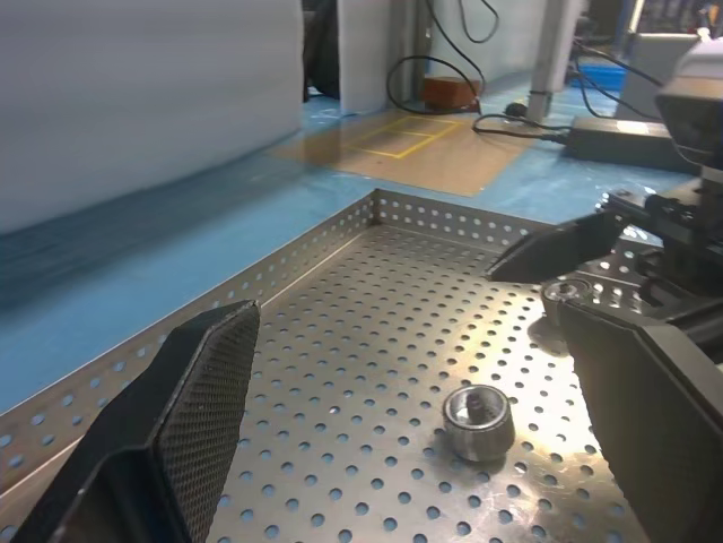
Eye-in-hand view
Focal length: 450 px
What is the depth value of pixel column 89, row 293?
0.365 metres
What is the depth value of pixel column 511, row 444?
0.230 metres
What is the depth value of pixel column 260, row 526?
0.202 metres
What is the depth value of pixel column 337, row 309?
0.353 metres
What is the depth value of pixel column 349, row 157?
0.693 metres
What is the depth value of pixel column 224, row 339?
0.084 metres
